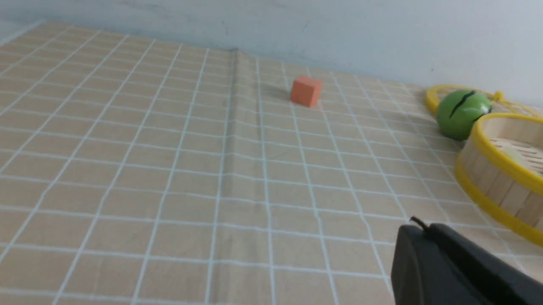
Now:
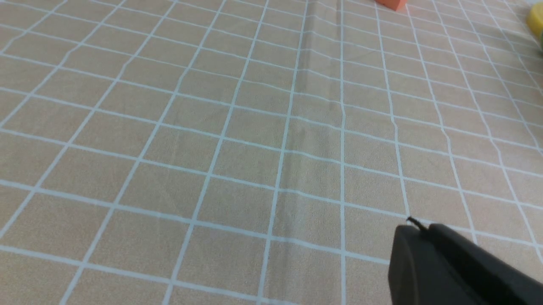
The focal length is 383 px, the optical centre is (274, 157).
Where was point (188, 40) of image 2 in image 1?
[110, 158]
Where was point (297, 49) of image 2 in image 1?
[221, 154]
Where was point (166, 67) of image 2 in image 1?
[87, 189]
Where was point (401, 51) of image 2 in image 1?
[318, 144]
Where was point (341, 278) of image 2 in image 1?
out of view
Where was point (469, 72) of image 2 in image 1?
[380, 157]
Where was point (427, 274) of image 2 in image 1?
on the gripper
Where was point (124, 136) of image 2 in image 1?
[38, 273]
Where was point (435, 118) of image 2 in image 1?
[354, 207]
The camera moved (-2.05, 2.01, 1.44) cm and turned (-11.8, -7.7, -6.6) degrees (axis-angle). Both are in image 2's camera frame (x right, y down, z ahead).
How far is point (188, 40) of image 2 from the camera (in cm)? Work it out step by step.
In image 1: (110, 158)
Lens distortion: small
With the camera's turn undone = (110, 158) rotated by (11.8, 7.7, 6.6) degrees = (170, 64)
Disparity in y = 64 − 40 = 24 px
Pixels from centre = 64 − 157 = -93 px
Depth = (focal length × move down − pixels from centre × move ahead) ÷ disparity = (383 × 2.01 − (-93) × 1.44) ÷ 24 = (769.83 − (-133.92)) ÷ 24 = 903.75 ÷ 24 = 37.7 cm
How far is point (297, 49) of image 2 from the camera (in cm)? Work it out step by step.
In image 1: (221, 154)
Lens distortion: small
With the camera's turn undone = (221, 154) rotated by (11.8, 7.7, 6.6) degrees = (278, 71)
Disparity in y = 71 − 49 = 22 px
Pixels from centre = 71 − 157 = -86 px
Depth = (focal length × move down − pixels from centre × move ahead) ÷ disparity = (383 × 2.01 − (-86) × 1.44) ÷ 22 = (769.83 − (-123.84)) ÷ 22 = 893.67 ÷ 22 = 40.6 cm
